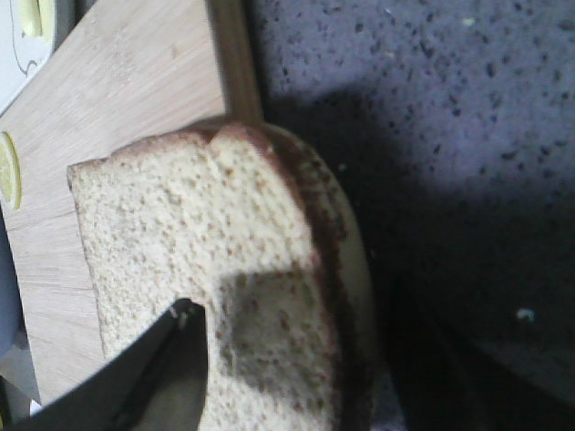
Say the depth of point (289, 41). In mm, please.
That's 142 millimeters.

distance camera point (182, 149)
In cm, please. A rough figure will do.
That's 13 centimeters.

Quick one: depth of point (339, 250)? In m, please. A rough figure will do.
Roughly 0.10 meters from the viewpoint.

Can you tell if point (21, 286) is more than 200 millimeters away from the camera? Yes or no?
Yes

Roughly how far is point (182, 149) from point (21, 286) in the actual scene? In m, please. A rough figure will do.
My estimate is 0.31 meters.

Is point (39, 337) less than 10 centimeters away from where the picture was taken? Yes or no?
No

